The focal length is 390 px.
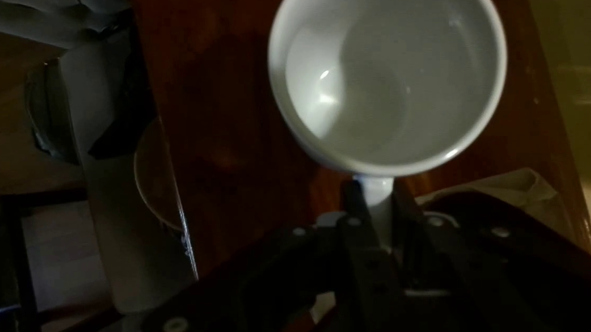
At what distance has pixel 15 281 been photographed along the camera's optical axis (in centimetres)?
108.5

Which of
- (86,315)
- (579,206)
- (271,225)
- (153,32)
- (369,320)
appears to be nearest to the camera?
(369,320)

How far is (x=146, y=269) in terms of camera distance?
46.23 inches

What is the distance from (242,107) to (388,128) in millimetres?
144

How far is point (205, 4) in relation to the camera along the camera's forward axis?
303 mm

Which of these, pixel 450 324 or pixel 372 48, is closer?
pixel 450 324

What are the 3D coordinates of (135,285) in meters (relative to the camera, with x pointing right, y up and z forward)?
(-0.487, -0.366, 1.186)

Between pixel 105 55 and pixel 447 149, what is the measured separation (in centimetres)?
127.0

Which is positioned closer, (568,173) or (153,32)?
(568,173)

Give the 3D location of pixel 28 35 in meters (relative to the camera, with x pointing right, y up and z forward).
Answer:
(-0.729, 0.357, 1.068)

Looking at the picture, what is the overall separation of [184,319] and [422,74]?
138mm

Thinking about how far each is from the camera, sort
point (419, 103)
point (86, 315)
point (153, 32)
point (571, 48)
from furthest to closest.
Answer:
point (86, 315)
point (571, 48)
point (153, 32)
point (419, 103)

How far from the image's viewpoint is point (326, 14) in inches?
6.29

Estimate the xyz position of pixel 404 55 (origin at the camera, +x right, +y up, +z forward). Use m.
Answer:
(0.048, 0.050, 0.172)

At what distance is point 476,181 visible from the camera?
0.237 meters

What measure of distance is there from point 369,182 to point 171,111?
0.213m

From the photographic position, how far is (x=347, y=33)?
0.566 ft

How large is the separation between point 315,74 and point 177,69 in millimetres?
170

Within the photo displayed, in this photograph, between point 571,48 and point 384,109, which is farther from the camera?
point 571,48

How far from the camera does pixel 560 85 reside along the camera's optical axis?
1.173 ft

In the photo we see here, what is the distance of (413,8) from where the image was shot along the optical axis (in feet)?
0.516

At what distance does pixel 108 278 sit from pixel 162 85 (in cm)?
110.0

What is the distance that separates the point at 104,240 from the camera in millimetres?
1223
